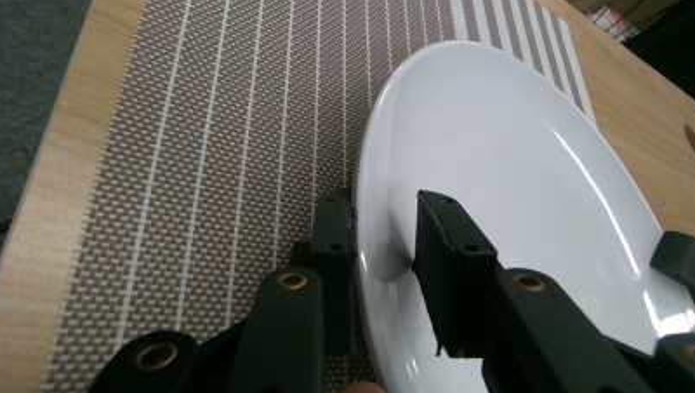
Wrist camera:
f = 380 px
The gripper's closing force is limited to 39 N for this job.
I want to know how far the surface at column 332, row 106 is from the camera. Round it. 15 cm
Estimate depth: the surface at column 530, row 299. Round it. 6 cm
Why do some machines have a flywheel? A flywheel stores energy as it spins, which helps keep the machine's speed steady.
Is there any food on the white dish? No, the white dish has no food on it.
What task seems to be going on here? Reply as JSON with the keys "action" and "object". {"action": "gripping by the rim", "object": "white plate"}
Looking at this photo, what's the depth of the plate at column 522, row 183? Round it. 18 cm
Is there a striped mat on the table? Yes, a mat with light stripes is lying on the table.
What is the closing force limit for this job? The closing force limit is 39 N.
